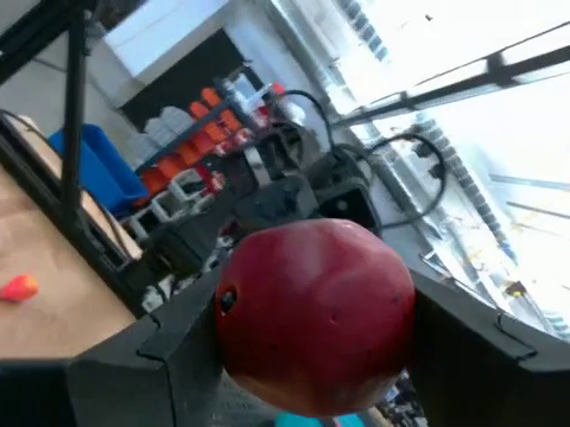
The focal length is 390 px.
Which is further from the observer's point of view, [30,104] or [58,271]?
[30,104]

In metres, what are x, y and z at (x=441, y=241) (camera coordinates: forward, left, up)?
(4.513, -1.807, -0.326)

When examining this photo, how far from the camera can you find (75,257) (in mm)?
544

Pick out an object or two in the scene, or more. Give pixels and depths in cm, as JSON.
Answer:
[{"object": "dark red round fruit", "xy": [315, 311], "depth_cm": 7.8}]

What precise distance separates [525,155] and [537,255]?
1248 millimetres

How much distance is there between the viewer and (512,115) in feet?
11.21

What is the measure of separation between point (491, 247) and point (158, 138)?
3811 millimetres

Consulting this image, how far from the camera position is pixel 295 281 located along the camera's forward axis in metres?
0.08

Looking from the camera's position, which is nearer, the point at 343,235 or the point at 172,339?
the point at 172,339

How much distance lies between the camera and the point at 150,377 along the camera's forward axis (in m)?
0.05

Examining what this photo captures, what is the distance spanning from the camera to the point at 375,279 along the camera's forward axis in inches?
3.25

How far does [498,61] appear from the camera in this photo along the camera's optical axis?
207.3 cm

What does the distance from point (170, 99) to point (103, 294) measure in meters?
3.11

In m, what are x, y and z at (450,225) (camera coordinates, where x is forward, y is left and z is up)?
(4.469, -1.897, -0.145)

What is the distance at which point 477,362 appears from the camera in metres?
0.07

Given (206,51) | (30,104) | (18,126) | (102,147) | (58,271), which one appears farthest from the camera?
(206,51)

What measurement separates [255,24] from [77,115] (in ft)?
13.88

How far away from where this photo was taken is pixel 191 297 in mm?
82
